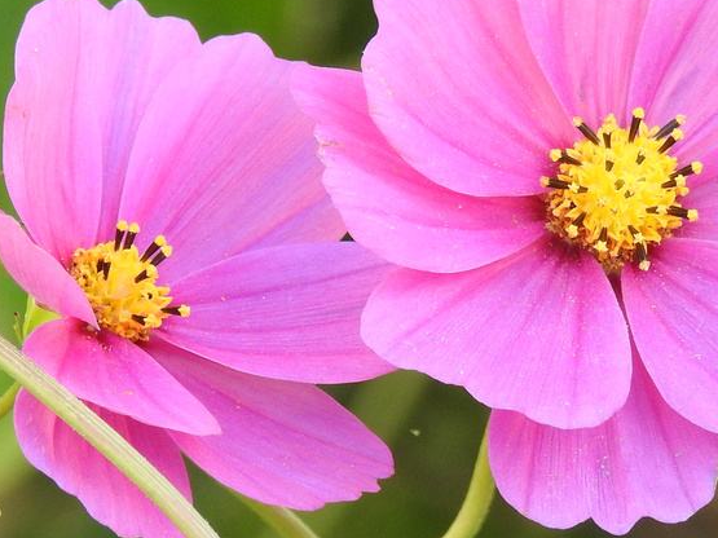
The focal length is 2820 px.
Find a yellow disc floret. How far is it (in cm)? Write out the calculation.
Pixel: (619, 190)
Endpoints: (573, 245), (679, 118)
Size in the image = sqrt((679 - 573)**2 + (245 - 118)**2) = 165 px
True size ~ 1.7 cm
Depth = focal length * true size / size in the image = 2820 * 1.7 / 165 = 29.1 cm
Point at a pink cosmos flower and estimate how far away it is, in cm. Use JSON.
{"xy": [643, 170], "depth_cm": 28.3}
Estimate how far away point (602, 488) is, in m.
0.271
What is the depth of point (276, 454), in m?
0.281
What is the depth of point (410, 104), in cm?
27.0
